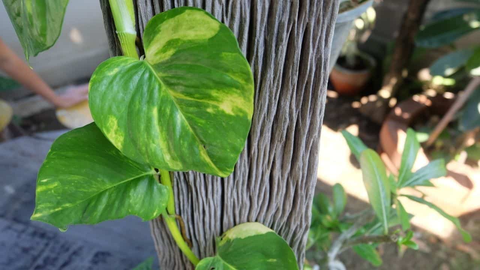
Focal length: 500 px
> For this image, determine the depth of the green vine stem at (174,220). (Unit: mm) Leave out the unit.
371
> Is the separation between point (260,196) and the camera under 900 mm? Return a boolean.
True
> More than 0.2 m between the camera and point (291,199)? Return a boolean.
True
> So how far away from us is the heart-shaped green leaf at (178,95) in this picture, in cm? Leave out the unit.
29.2
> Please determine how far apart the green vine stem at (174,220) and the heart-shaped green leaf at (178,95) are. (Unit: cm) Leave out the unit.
11.8
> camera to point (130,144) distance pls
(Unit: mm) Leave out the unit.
294
